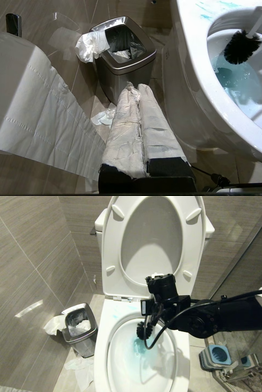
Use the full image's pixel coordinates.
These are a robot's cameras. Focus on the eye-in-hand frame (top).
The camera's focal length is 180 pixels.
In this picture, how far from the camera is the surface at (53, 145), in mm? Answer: 221
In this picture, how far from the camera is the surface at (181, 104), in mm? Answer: 702
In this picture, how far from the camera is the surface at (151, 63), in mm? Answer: 617
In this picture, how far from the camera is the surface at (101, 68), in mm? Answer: 637
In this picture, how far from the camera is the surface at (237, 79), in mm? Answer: 609
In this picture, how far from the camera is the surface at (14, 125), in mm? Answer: 145
